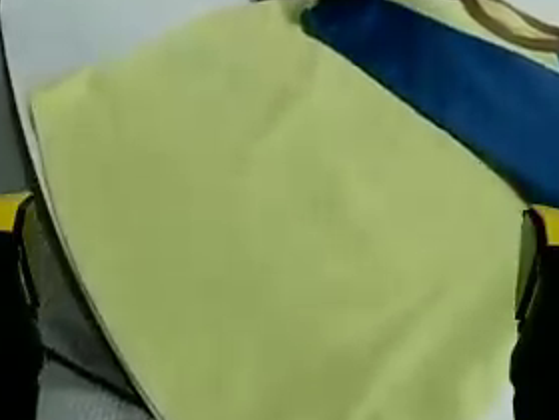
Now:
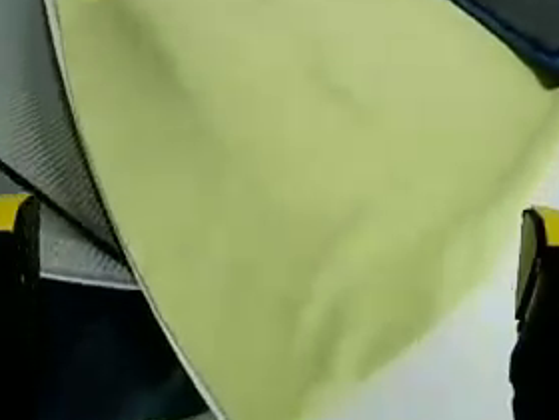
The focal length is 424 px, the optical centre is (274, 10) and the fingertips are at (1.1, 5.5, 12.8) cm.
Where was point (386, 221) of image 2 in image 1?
[399, 349]
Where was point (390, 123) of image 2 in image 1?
[392, 256]
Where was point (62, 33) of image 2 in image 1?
[41, 141]
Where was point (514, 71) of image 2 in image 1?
[503, 197]
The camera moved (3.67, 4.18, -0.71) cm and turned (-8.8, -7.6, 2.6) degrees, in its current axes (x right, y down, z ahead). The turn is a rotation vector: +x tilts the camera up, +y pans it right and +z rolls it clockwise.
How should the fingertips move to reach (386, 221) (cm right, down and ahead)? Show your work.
Same point in image 1: (399, 349)
Lens distortion: too large to triangulate
Depth: about 17.4 cm
Right of the camera: about 5.2 cm
Down from the camera: about 9.7 cm
From the fingertips = (right, down, depth) - fingertips = (5.2, 9.7, 17.4) - (1.1, 5.5, 12.8) = (4.1, 4.2, 4.6) cm
Is that point where the fingertips would close? no
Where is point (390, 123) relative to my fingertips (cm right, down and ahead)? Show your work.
Same point in image 1: (392, 256)
Lens distortion: too large to triangulate
Depth: about 21.3 cm
Right of the camera: about 6.2 cm
Down from the camera: about 6.0 cm
From the fingertips = (right, down, depth) - fingertips = (6.2, 6.0, 21.3) - (1.1, 5.5, 12.8) = (5.1, 0.5, 8.5) cm
Is that point where the fingertips would close? no
